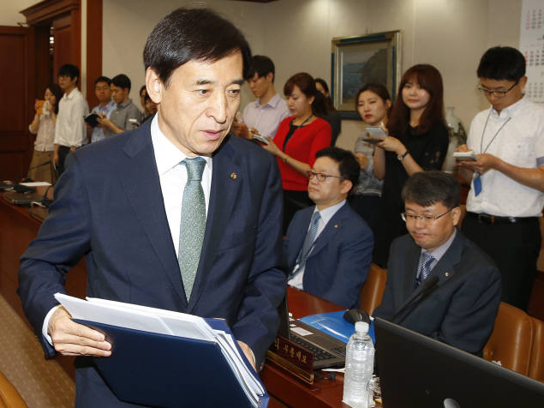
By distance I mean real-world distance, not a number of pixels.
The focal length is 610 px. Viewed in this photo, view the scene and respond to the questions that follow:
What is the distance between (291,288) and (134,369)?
1.52 metres

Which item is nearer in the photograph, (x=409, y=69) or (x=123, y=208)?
(x=123, y=208)

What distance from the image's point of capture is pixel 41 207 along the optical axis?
3.96 meters

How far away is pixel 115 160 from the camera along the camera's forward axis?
3.99 ft

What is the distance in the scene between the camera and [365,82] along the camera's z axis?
6.57 metres

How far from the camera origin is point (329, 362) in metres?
1.74

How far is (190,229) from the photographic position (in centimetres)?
123

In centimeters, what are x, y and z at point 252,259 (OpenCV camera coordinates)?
(-4, 12, 130)

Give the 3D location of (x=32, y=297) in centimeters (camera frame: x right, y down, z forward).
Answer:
(-45, 17, 115)

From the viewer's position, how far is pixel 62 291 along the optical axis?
1.17m

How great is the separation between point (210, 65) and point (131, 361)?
56 cm

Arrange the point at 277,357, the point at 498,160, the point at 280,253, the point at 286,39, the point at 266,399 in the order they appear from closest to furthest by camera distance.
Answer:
the point at 266,399, the point at 280,253, the point at 277,357, the point at 498,160, the point at 286,39

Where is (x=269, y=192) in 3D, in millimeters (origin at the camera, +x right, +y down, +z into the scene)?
(-6, -25, 1347)

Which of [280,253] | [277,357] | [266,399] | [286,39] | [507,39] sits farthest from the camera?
[286,39]

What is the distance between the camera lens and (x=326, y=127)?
3.98 metres

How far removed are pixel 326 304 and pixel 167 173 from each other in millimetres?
1285

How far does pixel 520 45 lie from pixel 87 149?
4441 millimetres

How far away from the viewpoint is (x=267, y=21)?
8164mm

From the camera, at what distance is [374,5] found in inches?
254

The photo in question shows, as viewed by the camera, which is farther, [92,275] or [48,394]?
[48,394]

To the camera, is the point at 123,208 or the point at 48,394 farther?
the point at 48,394

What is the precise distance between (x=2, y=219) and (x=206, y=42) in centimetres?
382

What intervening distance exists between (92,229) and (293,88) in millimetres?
2986
